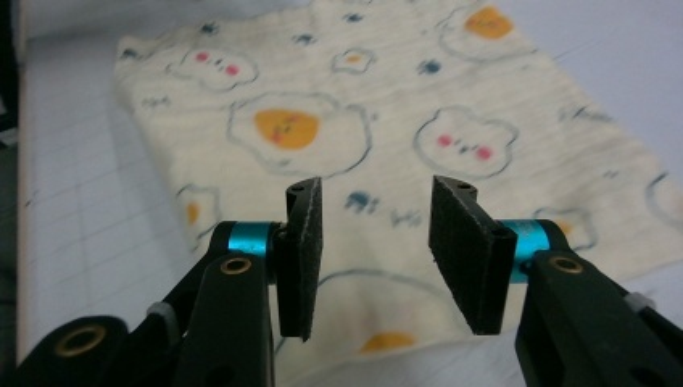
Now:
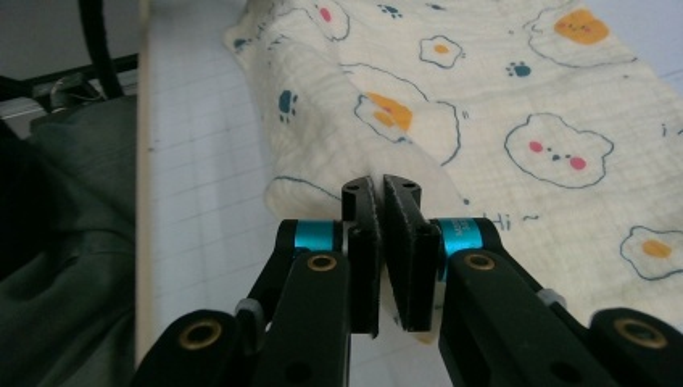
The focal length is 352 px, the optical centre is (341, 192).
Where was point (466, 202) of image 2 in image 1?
[375, 202]
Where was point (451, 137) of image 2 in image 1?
[361, 140]
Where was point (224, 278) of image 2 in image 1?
hidden
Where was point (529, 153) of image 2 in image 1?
[438, 148]
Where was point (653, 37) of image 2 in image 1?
[548, 30]
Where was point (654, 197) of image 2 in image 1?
[555, 179]
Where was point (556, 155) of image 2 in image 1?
[464, 147]
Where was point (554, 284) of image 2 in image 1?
hidden
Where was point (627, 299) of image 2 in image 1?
hidden
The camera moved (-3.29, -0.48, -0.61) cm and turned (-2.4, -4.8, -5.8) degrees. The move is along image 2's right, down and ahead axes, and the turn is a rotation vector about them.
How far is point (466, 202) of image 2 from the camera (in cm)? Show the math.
In image 1: (375, 202)
Lens distortion: small
Corrected for the turn = (375, 202) rotated by (2.4, 4.8, 5.8) degrees = (405, 192)
Disparity in x = 405 − 466 = -61 px
Pixels from centre = 405 − 341 = 64 px
Depth = (focal length × move right − pixels from centre × move ahead) ÷ disparity = (352 × (-3.29) − 64 × (-0.61)) ÷ (-61) = (-1158.08 − (-39.04)) ÷ (-61) = -1119.04 ÷ (-61) = 18.3 cm
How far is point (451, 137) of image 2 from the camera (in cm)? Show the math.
In image 1: (361, 140)
Lens distortion: small
Corrected for the turn = (361, 140) rotated by (2.4, 4.8, 5.8) degrees = (397, 128)
Disparity in x = 397 − 451 = -54 px
Pixels from centre = 397 − 341 = 56 px
Depth = (focal length × move right − pixels from centre × move ahead) ÷ disparity = (352 × (-3.29) − 56 × (-0.61)) ÷ (-54) = (-1158.08 − (-34.16)) ÷ (-54) = -1123.92 ÷ (-54) = 20.8 cm
